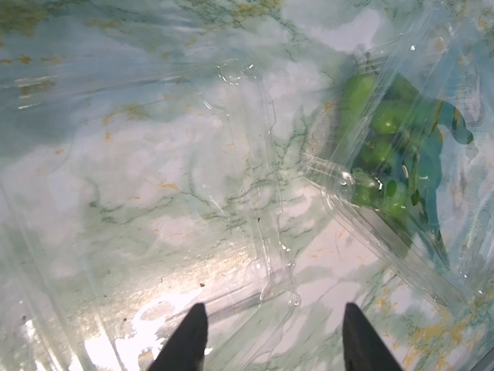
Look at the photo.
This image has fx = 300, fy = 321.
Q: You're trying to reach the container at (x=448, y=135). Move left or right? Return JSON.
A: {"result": "right"}
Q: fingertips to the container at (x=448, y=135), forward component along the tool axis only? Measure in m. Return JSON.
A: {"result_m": 0.204}
